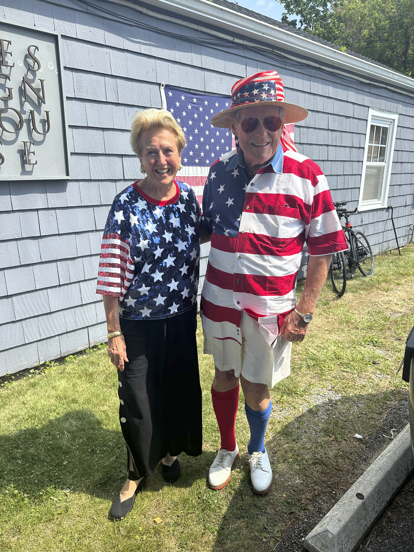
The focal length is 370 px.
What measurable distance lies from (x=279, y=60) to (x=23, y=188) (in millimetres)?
3924

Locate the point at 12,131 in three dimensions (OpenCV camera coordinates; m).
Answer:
(-1.52, -1.12, 2.92)

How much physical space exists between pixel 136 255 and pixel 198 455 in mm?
1304

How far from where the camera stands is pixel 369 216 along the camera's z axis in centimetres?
752

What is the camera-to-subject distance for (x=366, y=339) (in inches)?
155

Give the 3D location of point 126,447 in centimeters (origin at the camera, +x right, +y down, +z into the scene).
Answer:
(-43, 92, 202)

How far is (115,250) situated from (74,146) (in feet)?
6.80

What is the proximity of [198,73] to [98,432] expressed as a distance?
3731mm

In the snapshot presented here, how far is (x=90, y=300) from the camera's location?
3727 mm

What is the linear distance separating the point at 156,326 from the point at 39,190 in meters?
2.02

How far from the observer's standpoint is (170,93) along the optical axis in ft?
12.9

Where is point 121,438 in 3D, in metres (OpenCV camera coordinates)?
(-0.58, 1.10, 2.54)

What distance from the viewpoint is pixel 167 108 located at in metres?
3.92

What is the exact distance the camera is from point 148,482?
2188mm

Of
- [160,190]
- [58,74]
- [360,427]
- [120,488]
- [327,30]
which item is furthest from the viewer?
[327,30]

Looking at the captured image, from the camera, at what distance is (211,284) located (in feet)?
6.47

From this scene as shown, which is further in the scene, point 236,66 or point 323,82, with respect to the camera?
point 323,82

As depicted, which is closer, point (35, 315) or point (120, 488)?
point (120, 488)

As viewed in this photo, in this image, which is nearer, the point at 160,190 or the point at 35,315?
the point at 160,190

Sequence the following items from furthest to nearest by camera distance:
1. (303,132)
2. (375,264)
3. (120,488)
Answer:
(375,264) > (303,132) > (120,488)

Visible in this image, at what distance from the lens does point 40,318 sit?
11.1ft

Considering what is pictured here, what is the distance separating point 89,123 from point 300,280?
4.02 metres

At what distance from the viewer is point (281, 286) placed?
1.85 metres
